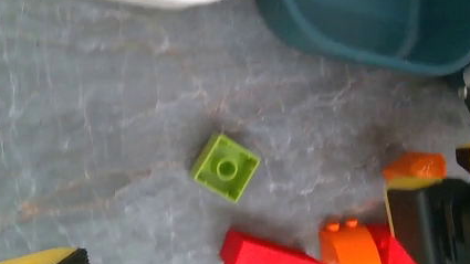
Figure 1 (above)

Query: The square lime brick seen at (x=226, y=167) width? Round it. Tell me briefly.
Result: Somewhere near 3 cm.
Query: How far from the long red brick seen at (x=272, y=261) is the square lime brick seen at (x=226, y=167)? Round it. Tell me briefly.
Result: Just about 7 cm.
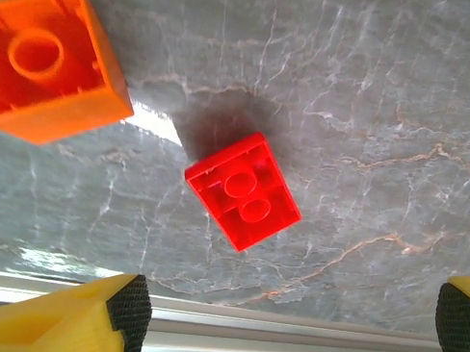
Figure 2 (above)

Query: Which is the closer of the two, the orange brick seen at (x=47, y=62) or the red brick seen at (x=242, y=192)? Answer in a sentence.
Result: I'd say the orange brick.
